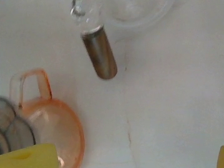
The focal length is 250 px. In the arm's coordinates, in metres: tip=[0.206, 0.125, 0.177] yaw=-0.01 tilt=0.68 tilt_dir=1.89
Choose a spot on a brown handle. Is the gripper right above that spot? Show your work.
Brown handle: pixel (99, 53)
Where the gripper would land: (177, 127)
Gap right in the picture ≈ -0.058 m
Gap up in the picture ≈ 0.066 m
Picture right, in the arm's axes = (cos(yaw), sin(yaw)) = (cos(-0.01), sin(-0.01)) = (1.000, -0.010)
Picture up, in the arm's axes = (-sin(yaw), cos(yaw)) = (0.010, 1.000)
Move = gap right * picture right + gap up * picture up = -0.058 * (1.000, -0.010) + 0.066 * (0.010, 1.000) = (-0.057, 0.067) m
New position = tip + move = (0.206, 0.125) + (-0.057, 0.067) = (0.149, 0.192) m
Distance to move = sqrt((-0.057)^2 + 0.067^2) = 0.088 m
Lined up (within 0.02 m)? 0.088 >= 0.02, so no
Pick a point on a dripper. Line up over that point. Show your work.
Dripper: pixel (57, 137)
Where the gripper would land: (177, 127)
Gap right in the picture ≈ -0.136 m
Gap up in the picture ≈ -0.013 m
Picture right, in the arm's axes = (cos(yaw), sin(yaw)) = (cos(-0.01), sin(-0.01)) = (1.000, -0.010)
Picture up, in the arm's axes = (-sin(yaw), cos(yaw)) = (0.010, 1.000)
Move = gap right * picture right + gap up * picture up = -0.136 * (1.000, -0.010) + (-0.013) * (0.010, 1.000) = (-0.136, -0.012) m
New position = tip + move = (0.206, 0.125) + (-0.136, -0.012) = (0.070, 0.113) m
Distance to move = sqrt((-0.136)^2 + (-0.012)^2) = 0.137 m
Lined up already (within 0.02 m)? 0.137 >= 0.02, so no
